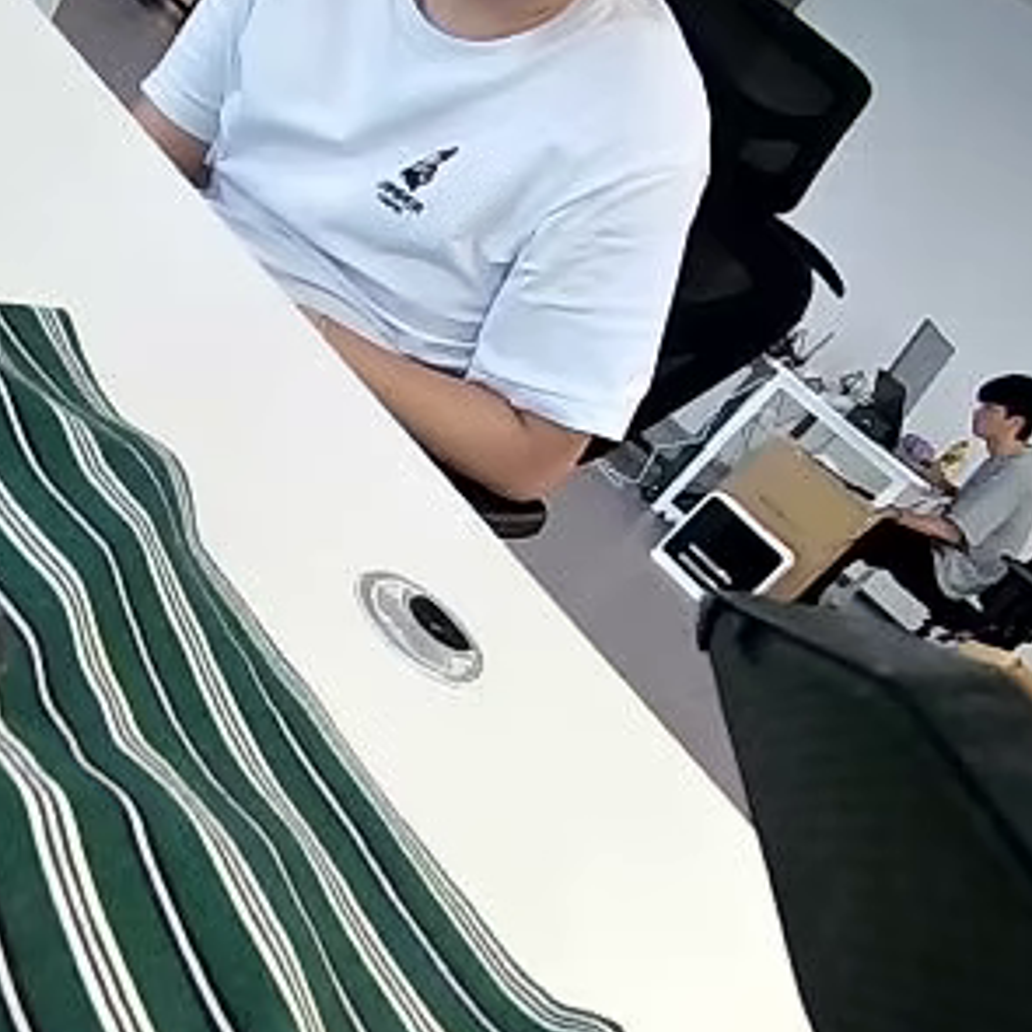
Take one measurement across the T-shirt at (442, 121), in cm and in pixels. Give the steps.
True size ≈ 45.9 cm
Endpoints: (199, 0), (684, 242)
Size in the image = sqrt((684 - 199)^2 + (242 - 0)^2) = 542 px
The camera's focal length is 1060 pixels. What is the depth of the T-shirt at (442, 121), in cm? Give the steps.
Depth = focal length * true size / size in the image = 1060 * 45.9 / 542 = 89.8 cm
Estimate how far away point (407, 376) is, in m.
0.835
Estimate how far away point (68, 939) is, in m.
0.194
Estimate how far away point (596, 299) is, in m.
0.824
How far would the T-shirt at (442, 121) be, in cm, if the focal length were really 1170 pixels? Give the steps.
Depth = focal length * true size / size in the image = 1170 * 45.9 / 542 = 99.1 cm
